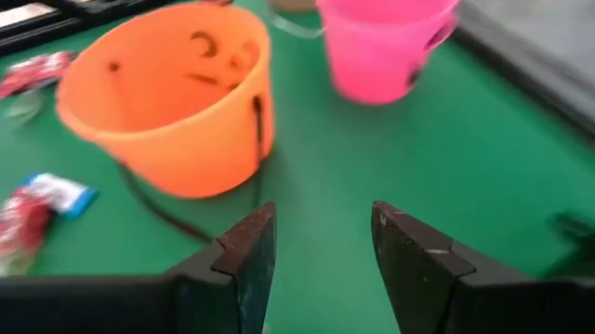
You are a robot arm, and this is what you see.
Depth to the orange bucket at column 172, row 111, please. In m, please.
About 0.373 m.

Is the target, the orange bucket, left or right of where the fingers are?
Left.

